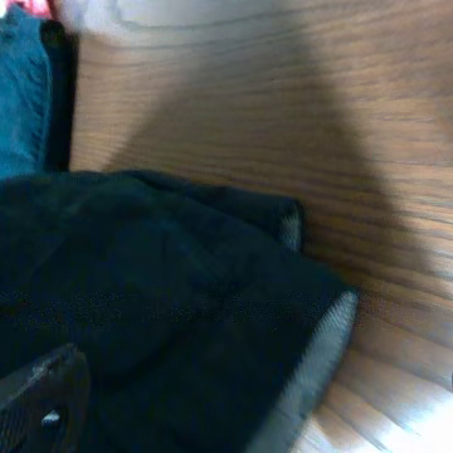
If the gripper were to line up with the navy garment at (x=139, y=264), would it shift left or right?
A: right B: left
B

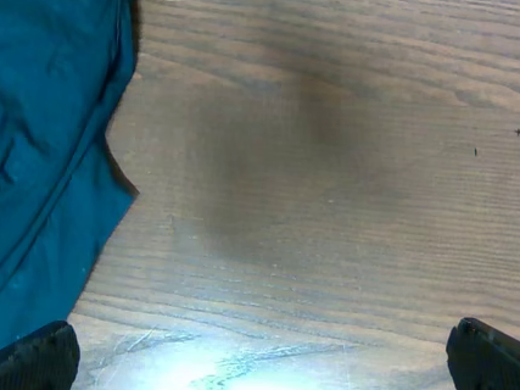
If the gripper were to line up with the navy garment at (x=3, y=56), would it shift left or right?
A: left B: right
A

